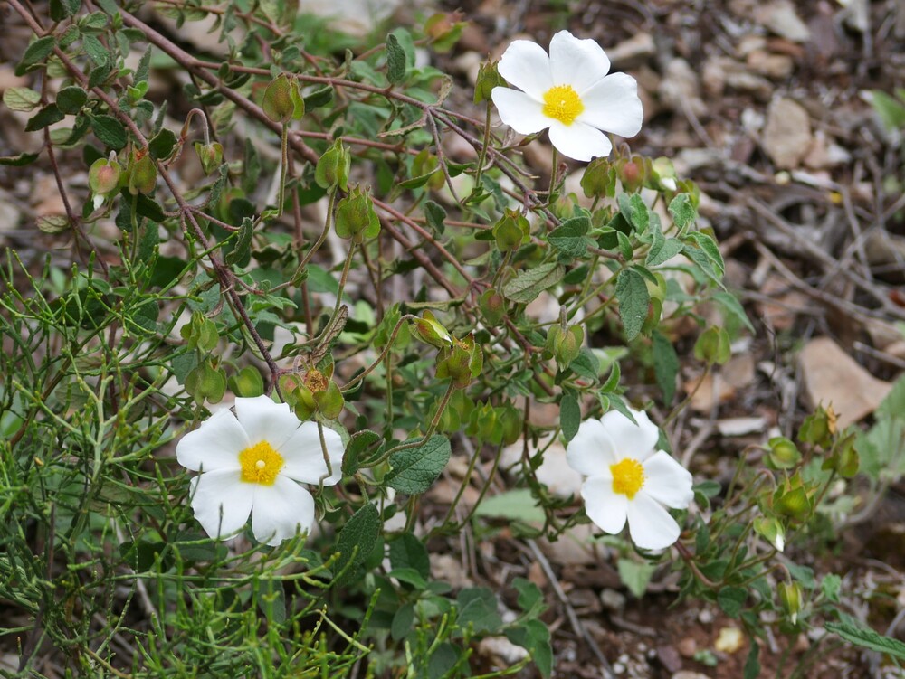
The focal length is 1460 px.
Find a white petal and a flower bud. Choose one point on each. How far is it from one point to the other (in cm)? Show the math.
White petal: pixel (213, 444), depth ≈ 32.5 cm
Flower bud: pixel (104, 178), depth ≈ 34.8 cm
Gap across the image ≈ 6.9 cm
Depth gap = 34.8 - 32.5 = 2.3 cm
Distance = √(gap across the image² + depth gap²) = √(6.9² + 2.3²) = 7.3 cm
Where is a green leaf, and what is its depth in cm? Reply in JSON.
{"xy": [357, 542], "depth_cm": 33.5}
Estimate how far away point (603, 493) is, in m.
0.37
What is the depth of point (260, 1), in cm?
41.3
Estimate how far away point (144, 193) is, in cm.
35.5
